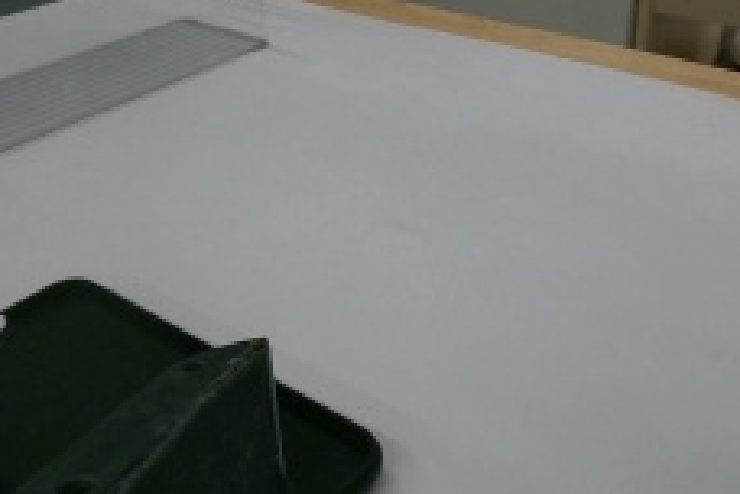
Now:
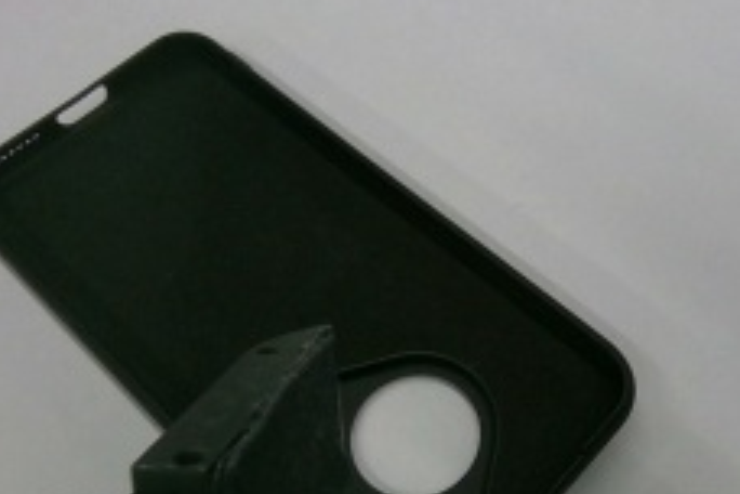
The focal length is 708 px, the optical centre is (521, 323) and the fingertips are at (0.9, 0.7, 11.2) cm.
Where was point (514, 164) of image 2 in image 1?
[313, 338]
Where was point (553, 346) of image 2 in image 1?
[325, 443]
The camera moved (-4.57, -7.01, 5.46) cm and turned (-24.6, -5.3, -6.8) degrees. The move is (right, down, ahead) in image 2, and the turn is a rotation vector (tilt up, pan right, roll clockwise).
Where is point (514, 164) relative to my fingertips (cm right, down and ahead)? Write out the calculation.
Same point in image 1: (313, 338)
Lens distortion: small
Corrected for the turn = (313, 338) rotated by (24.6, 5.3, 6.8) degrees = (386, -3)
Disparity in y = -3 - 164 = -167 px
Pixels from centre = -3 - 323 = -326 px
Depth = (focal length * move down - pixels from centre * move ahead) / disparity = (708 * (-7.01) - (-326) * 5.46) / (-167) = (-4963.08 - (-1779.96)) / (-167) = -3183.12 / (-167) = 19.1 cm
Right of the camera = (x - centre x) * depth / focal length = (514 - 521) * 19.1 / 708 = -0.2 cm
Down from the camera = (y - centre y) * depth / focal length = (164 - 323) * 19.1 / 708 = -4.3 cm
From the fingertips = (right, down, depth) - fingertips = (-0.2, -4.3, 19.1) - (0.9, 0.7, 11.2) = (-1.1, -5.0, 7.9) cm
If I closed now, would that point be between the fingertips? no
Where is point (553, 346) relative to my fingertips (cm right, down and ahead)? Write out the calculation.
Same point in image 1: (325, 443)
Lens distortion: small
Corrected for the turn = (325, 443) rotated by (24.6, 5.3, 6.8) degrees = (396, 114)
Disparity in y = 114 - 346 = -232 px
Pixels from centre = 114 - 323 = -209 px
Depth = (focal length * move down - pixels from centre * move ahead) / disparity = (708 * (-7.01) - (-209) * 5.46) / (-232) = (-4963.08 - (-1141.14)) / (-232) = -3821.94 / (-232) = 16.5 cm
Right of the camera = (x - centre x) * depth / focal length = (553 - 521) * 16.5 / 708 = 0.7 cm
Down from the camera = (y - centre y) * depth / focal length = (346 - 323) * 16.5 / 708 = 0.5 cm
From the fingertips = (right, down, depth) - fingertips = (0.7, 0.5, 16.5) - (0.9, 0.7, 11.2) = (-0.2, -0.2, 5.3) cm
If I closed now, would that point be between the fingertips? no
